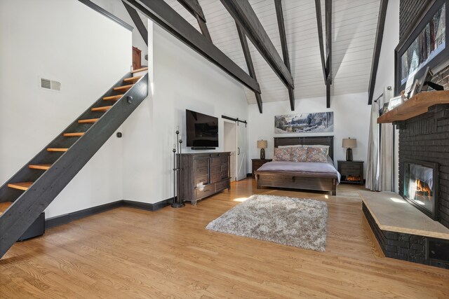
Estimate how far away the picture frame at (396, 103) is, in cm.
280.1
